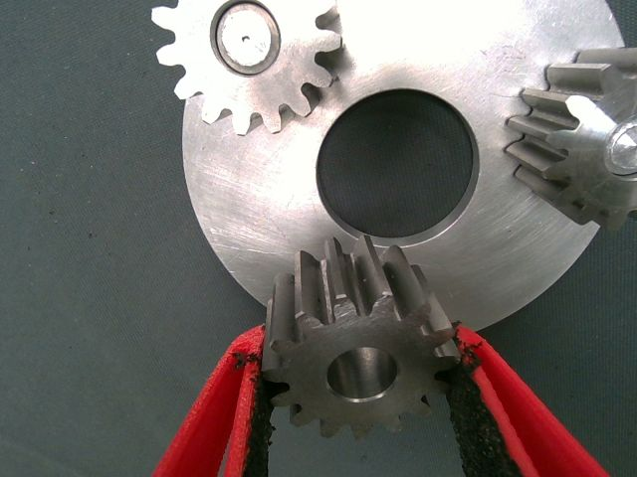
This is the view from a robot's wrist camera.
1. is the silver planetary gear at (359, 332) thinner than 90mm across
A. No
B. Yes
B.
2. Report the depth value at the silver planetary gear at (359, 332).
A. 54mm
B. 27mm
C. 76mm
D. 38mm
C.
